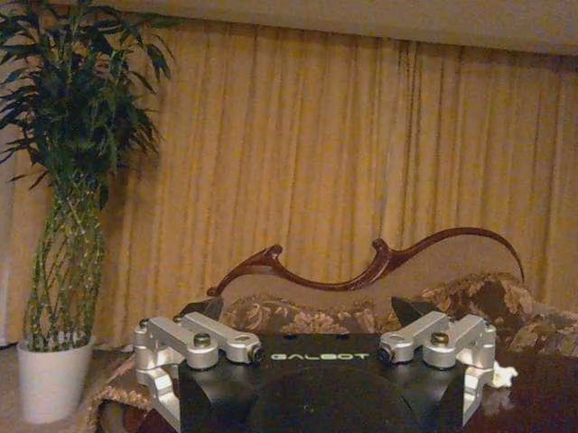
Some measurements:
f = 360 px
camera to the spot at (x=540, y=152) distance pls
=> 8.0 feet
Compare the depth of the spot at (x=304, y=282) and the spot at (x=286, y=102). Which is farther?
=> the spot at (x=286, y=102)
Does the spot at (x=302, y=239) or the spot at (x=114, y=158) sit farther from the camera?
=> the spot at (x=302, y=239)
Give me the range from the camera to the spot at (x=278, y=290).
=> 5.9 feet
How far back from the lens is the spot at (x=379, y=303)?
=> 5.8 feet
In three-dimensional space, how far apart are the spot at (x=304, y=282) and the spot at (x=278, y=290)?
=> 0.5 feet
